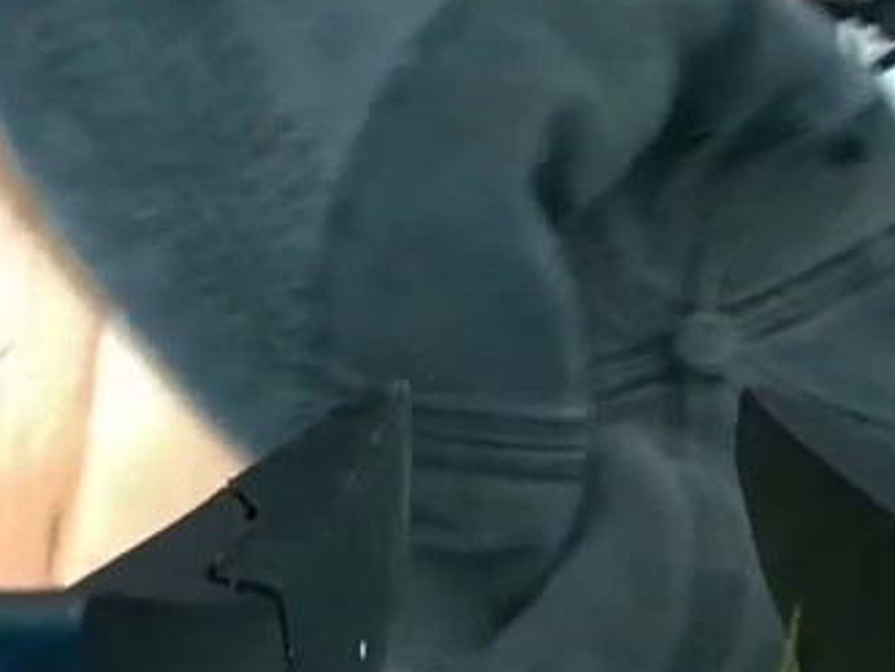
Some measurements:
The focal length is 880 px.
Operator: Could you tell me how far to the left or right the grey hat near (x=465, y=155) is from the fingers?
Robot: 1.9cm left
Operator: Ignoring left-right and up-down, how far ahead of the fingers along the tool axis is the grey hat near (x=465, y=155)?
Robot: roughly 9.0cm
